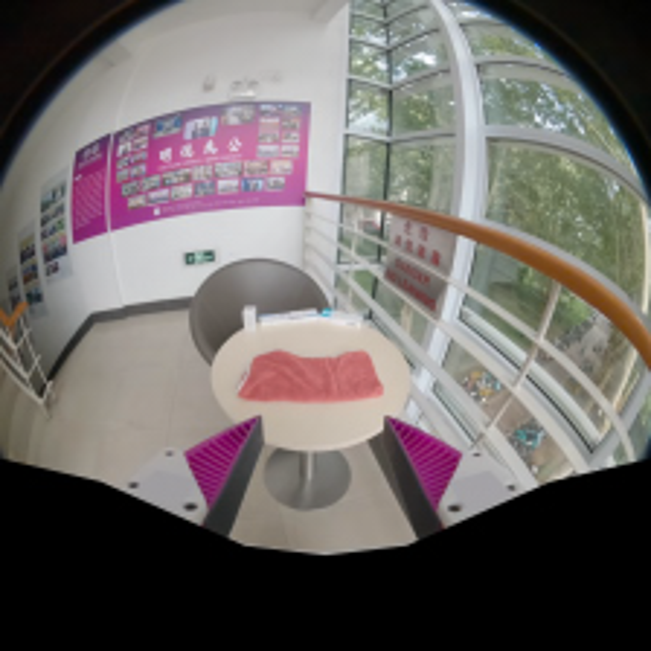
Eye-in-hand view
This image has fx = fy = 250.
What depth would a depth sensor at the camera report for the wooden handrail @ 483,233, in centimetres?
60 centimeters
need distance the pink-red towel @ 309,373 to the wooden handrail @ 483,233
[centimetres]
65 centimeters
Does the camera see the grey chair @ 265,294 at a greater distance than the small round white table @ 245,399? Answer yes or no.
yes
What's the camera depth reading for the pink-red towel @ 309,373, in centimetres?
69 centimeters
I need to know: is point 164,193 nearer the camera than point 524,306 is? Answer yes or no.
no
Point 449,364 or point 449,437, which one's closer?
point 449,437
